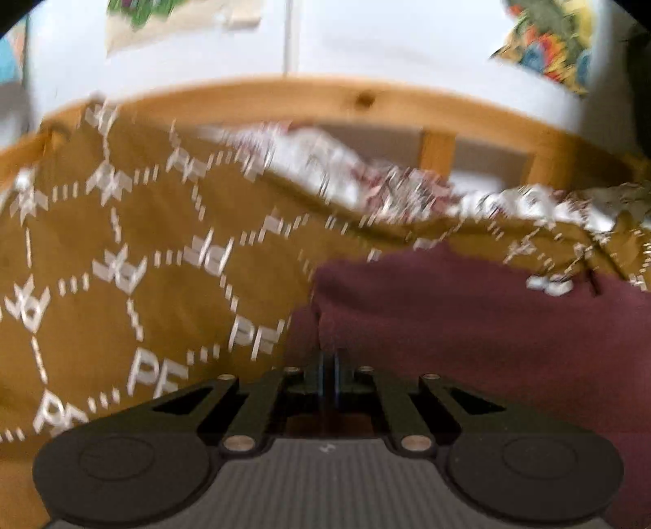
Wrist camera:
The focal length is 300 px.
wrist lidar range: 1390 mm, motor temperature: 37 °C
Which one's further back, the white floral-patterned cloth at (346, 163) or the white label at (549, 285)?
The white floral-patterned cloth.
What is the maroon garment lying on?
The brown patterned cloth
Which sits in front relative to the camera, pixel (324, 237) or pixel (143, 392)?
Pixel (143, 392).
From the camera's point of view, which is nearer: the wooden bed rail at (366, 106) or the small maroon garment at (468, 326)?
The small maroon garment.
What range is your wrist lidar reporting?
My wrist lidar is reporting a range of 1390 mm.
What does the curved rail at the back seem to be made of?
It seems to be made of wood.
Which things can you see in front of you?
Maroon garment, brown patterned cloth, floral cloth, wooden rail, wall pictures, black gripper
